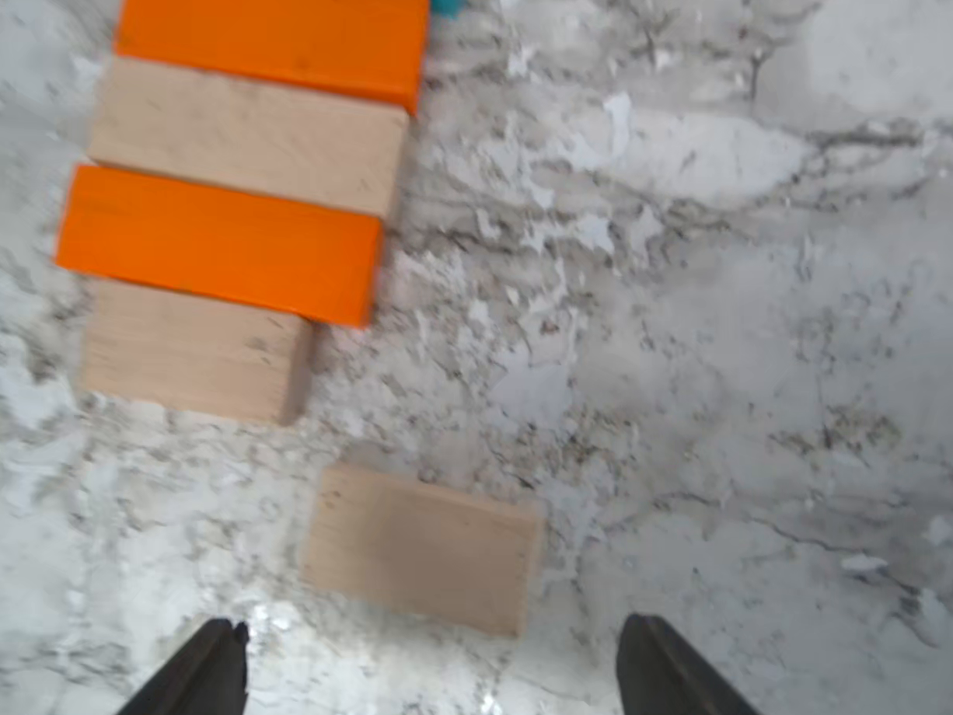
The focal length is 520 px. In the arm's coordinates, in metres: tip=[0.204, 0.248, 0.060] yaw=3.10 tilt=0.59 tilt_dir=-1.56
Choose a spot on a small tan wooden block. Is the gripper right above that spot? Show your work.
Small tan wooden block: at (420, 547)
Spot straight below the gripper: (424, 590)
Error right in the image ≈ -0.001 m
Error up in the image ≈ 0.010 m
Image right, in the arm's axes = (cos(yaw), sin(yaw)) = (cos(3.10), sin(3.10)) = (-0.999, 0.042)
Image up, in the arm's axes = (-sin(yaw), cos(yaw)) = (-0.042, -0.999)
Move = error right * image right + error up * image up = -0.001 * (-0.999, 0.042) + 0.010 * (-0.042, -0.999) = (0.001, -0.010) m
Goal = tip + move = (0.204, 0.248) + (0.001, -0.010) = (0.205, 0.238) m
Length of the move = sqrt(0.001^2 + (-0.010)^2) = 0.010 m
Lined up (within 0.02 m)? 0.010 < 0.02, so yes
